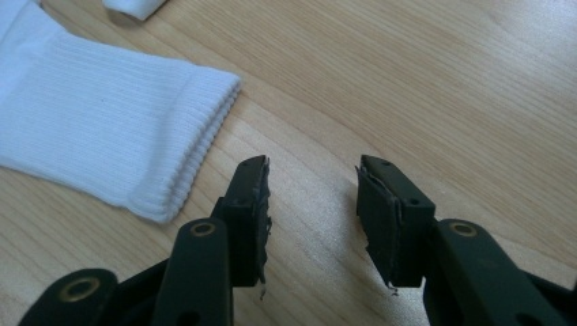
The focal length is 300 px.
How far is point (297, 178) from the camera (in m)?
0.122
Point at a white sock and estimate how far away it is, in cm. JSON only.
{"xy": [113, 112], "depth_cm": 13.3}
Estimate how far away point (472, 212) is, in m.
0.113
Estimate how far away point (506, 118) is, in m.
0.127
